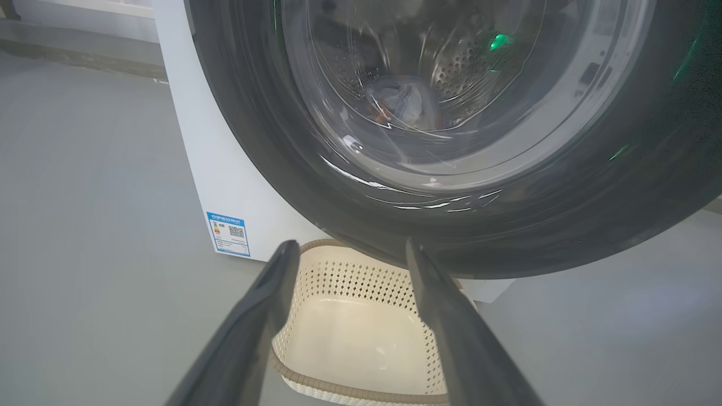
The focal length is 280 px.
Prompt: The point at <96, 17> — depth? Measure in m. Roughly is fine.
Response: 1.05 m

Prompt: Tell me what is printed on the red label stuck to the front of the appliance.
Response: The label is blue and white rather than red, and its print is too small to read, apart from what looks like a square code.

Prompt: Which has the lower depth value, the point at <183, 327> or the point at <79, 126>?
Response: the point at <183, 327>

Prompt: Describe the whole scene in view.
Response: A white front-loading machine with a large round dark-rimmed door stands on a grey floor, with something small visible behind the glass. A pale, perforated container with a tan rim sits on the floor below the door. Two dark gripper fingers reach in from the bottom of the picture.

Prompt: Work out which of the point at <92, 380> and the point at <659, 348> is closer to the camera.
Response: the point at <92, 380>

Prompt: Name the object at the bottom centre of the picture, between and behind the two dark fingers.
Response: It is a cream-coloured plastic basket with small holes in its sides.

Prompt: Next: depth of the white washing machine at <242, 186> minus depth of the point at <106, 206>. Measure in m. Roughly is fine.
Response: -0.20 m

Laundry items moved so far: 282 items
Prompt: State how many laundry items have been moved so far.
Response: 282 items

